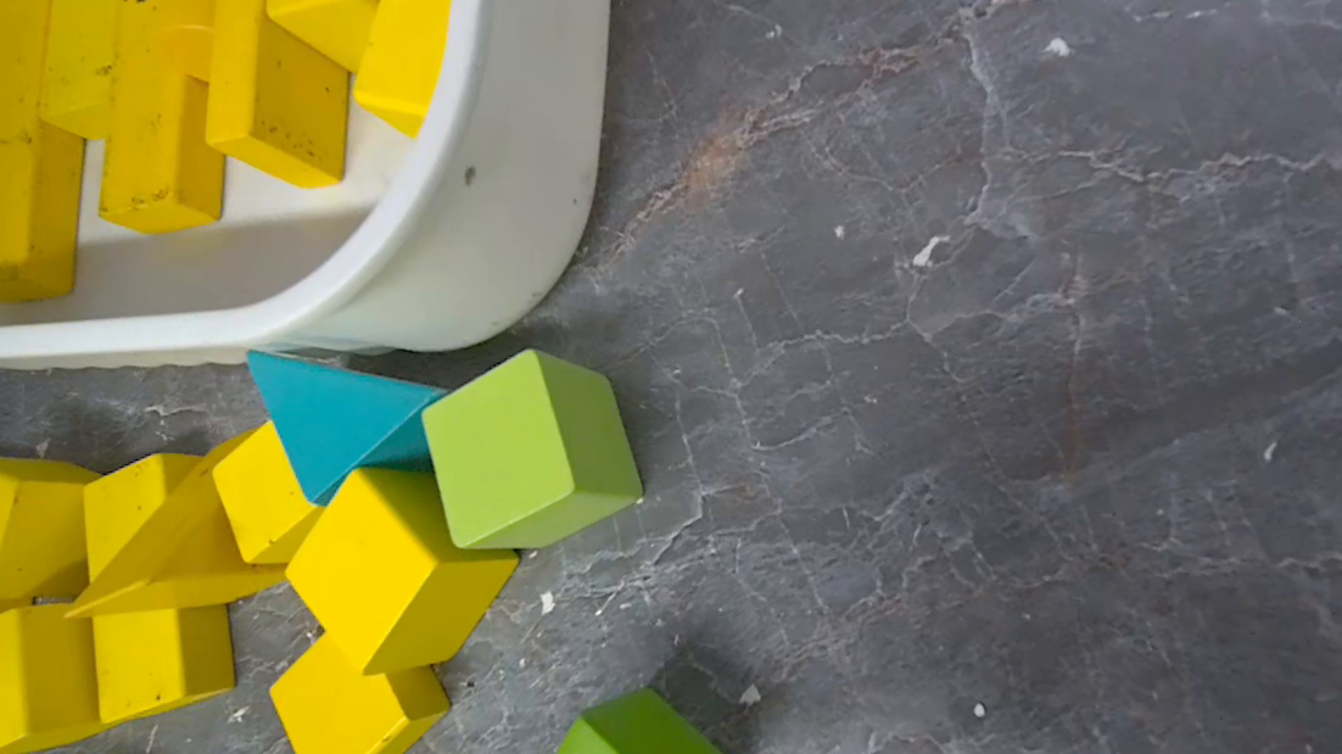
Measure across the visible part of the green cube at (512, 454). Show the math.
True span ≈ 3.9 cm
Endpoints: (437, 477), (621, 423)
Apparent span = √((621 - 437)² + (477 - 423)²) = 192 px
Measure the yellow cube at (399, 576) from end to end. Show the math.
True span ≈ 4.1 cm
Endpoints: (326, 509), (466, 638)
Apparent span = √((466 - 326)² + (638 - 509)²) = 190 px
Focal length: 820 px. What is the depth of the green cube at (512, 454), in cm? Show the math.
Depth = focal length × true span / apparent span = 820 × 3.9 / 192 = 16.7 cm
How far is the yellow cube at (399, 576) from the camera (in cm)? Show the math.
Depth = focal length × true span / apparent span = 820 × 4.1 / 190 = 17.7 cm
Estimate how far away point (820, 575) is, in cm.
17.3
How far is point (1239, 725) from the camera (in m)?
0.145
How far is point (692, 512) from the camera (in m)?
0.183
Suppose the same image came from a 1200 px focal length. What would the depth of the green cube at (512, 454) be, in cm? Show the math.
Depth = focal length × true span / apparent span = 1200 × 3.9 / 192 = 24.4 cm
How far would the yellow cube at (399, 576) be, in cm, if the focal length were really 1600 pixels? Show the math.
Depth = focal length × true span / apparent span = 1600 × 4.1 / 190 = 34.5 cm
